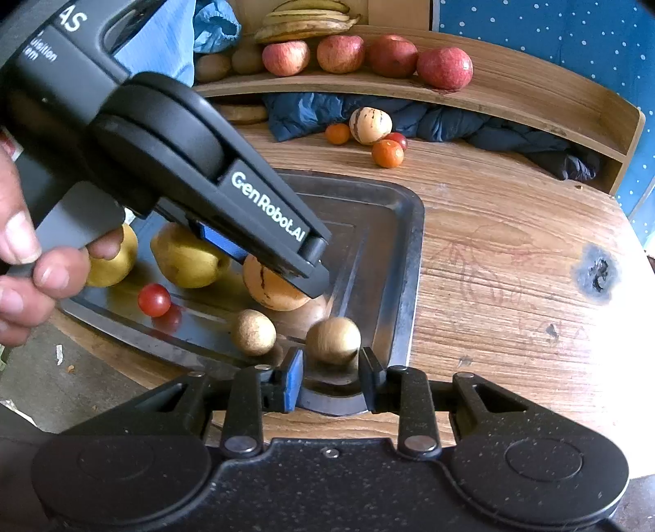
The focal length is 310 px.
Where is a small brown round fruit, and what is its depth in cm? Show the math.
Pixel: (332, 340)
Opposite edges: (305, 340), (361, 340)
Span in the image = 361 - 305 = 56 px
Physical span ≈ 2.7 cm
Distance from the camera = focal length * physical span / span in the image = 310 * 2.7 / 56 = 14.9 cm
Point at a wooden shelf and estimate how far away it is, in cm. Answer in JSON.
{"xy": [511, 94], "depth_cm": 30.9}
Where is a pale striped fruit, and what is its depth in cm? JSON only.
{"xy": [369, 125], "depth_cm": 29.9}
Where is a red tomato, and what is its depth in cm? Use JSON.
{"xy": [398, 139], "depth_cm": 30.8}
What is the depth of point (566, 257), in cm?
21.7
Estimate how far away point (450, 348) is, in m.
0.178
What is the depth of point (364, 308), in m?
0.199
